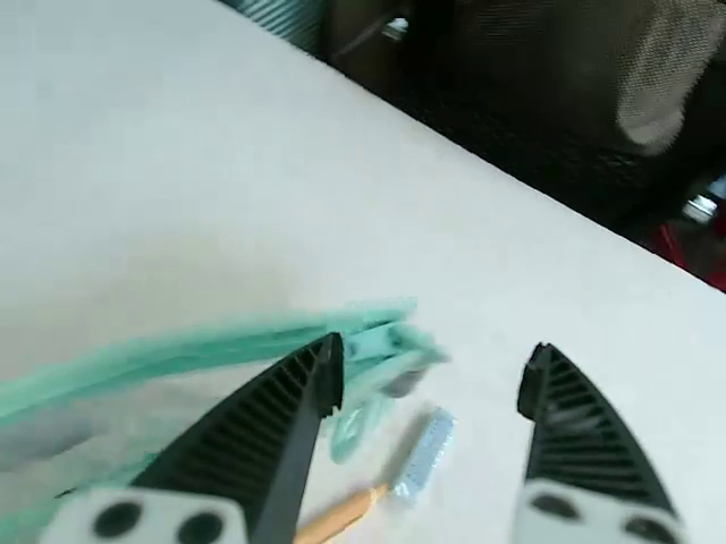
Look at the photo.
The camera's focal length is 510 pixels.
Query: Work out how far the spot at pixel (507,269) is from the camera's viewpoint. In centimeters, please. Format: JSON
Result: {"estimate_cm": 39.4}
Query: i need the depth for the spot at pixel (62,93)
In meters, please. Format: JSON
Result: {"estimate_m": 0.396}
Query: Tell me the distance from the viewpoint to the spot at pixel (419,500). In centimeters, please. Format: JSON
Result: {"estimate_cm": 30.9}
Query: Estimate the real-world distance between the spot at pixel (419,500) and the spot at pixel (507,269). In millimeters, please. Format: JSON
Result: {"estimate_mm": 180}
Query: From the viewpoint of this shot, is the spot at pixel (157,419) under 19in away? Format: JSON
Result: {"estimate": true}
